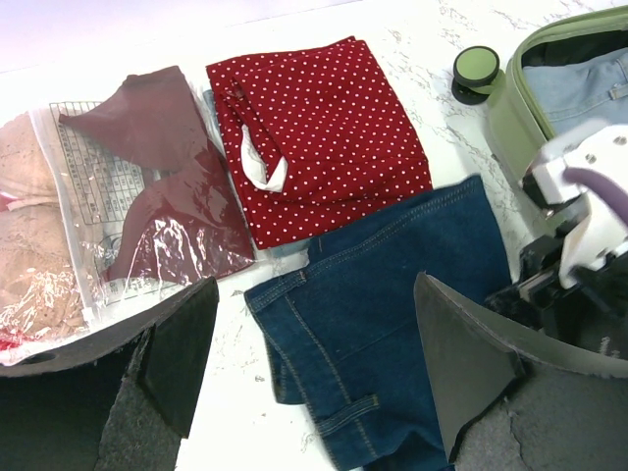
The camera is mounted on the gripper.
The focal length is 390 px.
Question: Need depth of the spot at pixel column 495, row 323 from the camera.
Answer: 0.096 m.

Question: Could you estimate how far the spot at pixel column 389, row 303 is from the camera?
Answer: 0.377 m.

Question: The spot at pixel column 80, row 246 or the spot at pixel column 88, row 391, which one's closer?
Answer: The spot at pixel column 88, row 391.

Question: what depth is the spot at pixel column 373, row 421 at
Answer: 0.346 m.

Question: Estimate depth: the spot at pixel column 496, row 246.
Answer: 0.327 m.

